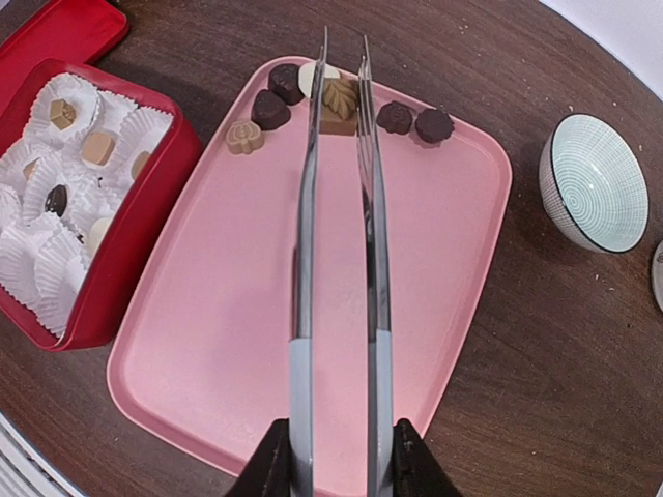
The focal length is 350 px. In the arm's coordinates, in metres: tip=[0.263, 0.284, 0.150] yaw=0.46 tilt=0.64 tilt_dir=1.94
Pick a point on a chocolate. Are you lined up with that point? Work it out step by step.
Chocolate: pixel (284, 77)
Where the gripper would land, going straight down: (328, 373)
Gap right in the image ≈ -0.033 m
Gap up in the image ≈ 0.214 m
Image right, in the arm's axes = (cos(yaw), sin(yaw)) = (cos(0.46), sin(0.46)) = (0.896, 0.444)
Image up, in the arm's axes = (-sin(yaw), cos(yaw)) = (-0.444, 0.896)
Move = gap right × image right + gap up × image up = -0.033 × (0.896, 0.444) + 0.214 × (-0.444, 0.896) = (-0.125, 0.177) m
Goal = tip + move = (0.263, 0.284) + (-0.125, 0.177) = (0.138, 0.461) m
Distance to move = √((-0.125)² + 0.177²) = 0.217 m
Lined up (within 0.02 m)? 0.217 ≥ 0.02, so no
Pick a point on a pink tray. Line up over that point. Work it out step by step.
Pink tray: pixel (199, 361)
Where the gripper would land, going straight down: (328, 373)
Gap right in the image ≈ -0.090 m
Gap up in the image ≈ 0.005 m
Image right, in the arm's axes = (cos(yaw), sin(yaw)) = (cos(0.46), sin(0.46)) = (0.896, 0.444)
Image up, in the arm's axes = (-sin(yaw), cos(yaw)) = (-0.444, 0.896)
Move = gap right × image right + gap up × image up = -0.090 × (0.896, 0.444) + 0.005 × (-0.444, 0.896) = (-0.083, -0.035) m
Goal = tip + move = (0.263, 0.284) + (-0.083, -0.035) = (0.180, 0.249) m
Distance to move = √((-0.083)² + (-0.035)²) = 0.090 m
Lined up before the move (within 0.02 m)? 0.090 ≥ 0.02, so no
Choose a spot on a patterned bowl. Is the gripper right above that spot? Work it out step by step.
Patterned bowl: pixel (593, 185)
Where the gripper would land, going straight down: (328, 373)
Gap right in the image ≈ 0.232 m
Gap up in the image ≈ 0.136 m
Image right, in the arm's axes = (cos(yaw), sin(yaw)) = (cos(0.46), sin(0.46)) = (0.896, 0.444)
Image up, in the arm's axes = (-sin(yaw), cos(yaw)) = (-0.444, 0.896)
Move = gap right × image right + gap up × image up = 0.232 × (0.896, 0.444) + 0.136 × (-0.444, 0.896) = (0.147, 0.225) m
Goal = tip + move = (0.263, 0.284) + (0.147, 0.225) = (0.410, 0.509) m
Distance to move = √(0.147² + 0.225²) = 0.269 m
Lined up (within 0.02 m)? 0.269 ≥ 0.02, so no
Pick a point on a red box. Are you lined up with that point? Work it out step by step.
Red box: pixel (116, 269)
Where the gripper would land, going straight down: (328, 373)
Gap right in the image ≈ -0.139 m
Gap up in the image ≈ 0.063 m
Image right, in the arm's axes = (cos(yaw), sin(yaw)) = (cos(0.46), sin(0.46)) = (0.896, 0.444)
Image up, in the arm's axes = (-sin(yaw), cos(yaw)) = (-0.444, 0.896)
Move = gap right × image right + gap up × image up = -0.139 × (0.896, 0.444) + 0.063 × (-0.444, 0.896) = (-0.153, -0.005) m
Goal = tip + move = (0.263, 0.284) + (-0.153, -0.005) = (0.110, 0.279) m
Distance to move = √((-0.153)² + (-0.005)²) = 0.153 m
Lined up (within 0.02 m)? 0.153 ≥ 0.02, so no
